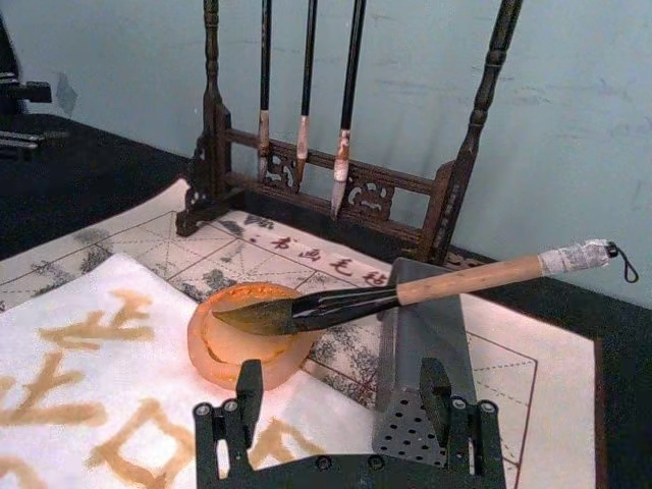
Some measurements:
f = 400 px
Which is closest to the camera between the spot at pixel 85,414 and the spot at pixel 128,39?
Should be the spot at pixel 85,414.
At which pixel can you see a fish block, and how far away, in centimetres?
I don't see a fish block.
